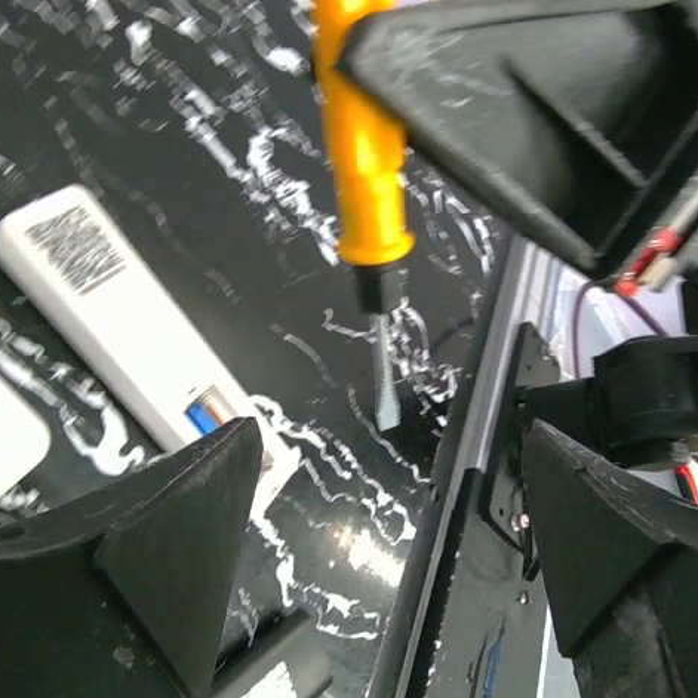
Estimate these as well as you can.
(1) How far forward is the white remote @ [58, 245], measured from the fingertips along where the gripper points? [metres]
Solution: Approx. 0.083 metres.
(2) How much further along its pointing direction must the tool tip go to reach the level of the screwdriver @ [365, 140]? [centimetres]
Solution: 3.6 centimetres.
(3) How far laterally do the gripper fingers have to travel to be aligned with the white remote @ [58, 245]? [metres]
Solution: For the white remote @ [58, 245]: 0.120 metres to the left.
